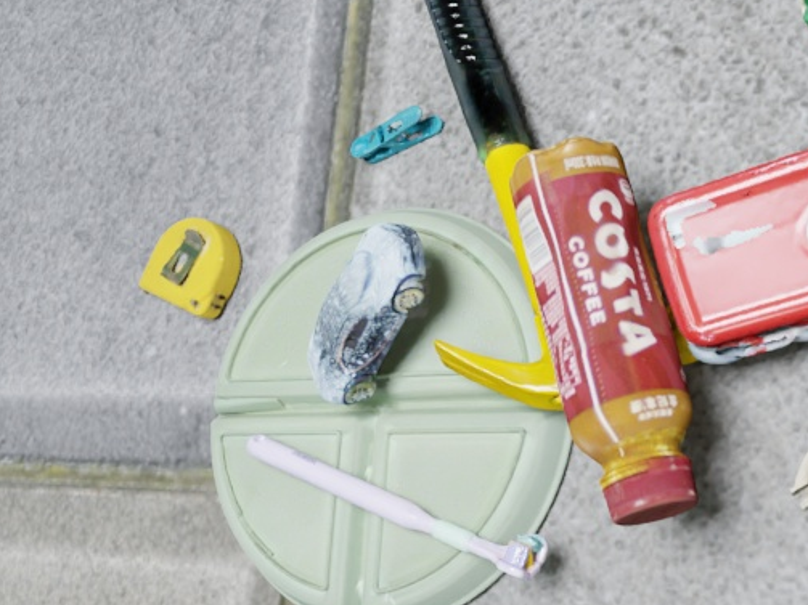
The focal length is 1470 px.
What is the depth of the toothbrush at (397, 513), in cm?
75.0
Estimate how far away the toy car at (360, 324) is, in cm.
76.3
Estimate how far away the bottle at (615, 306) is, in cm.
67.8
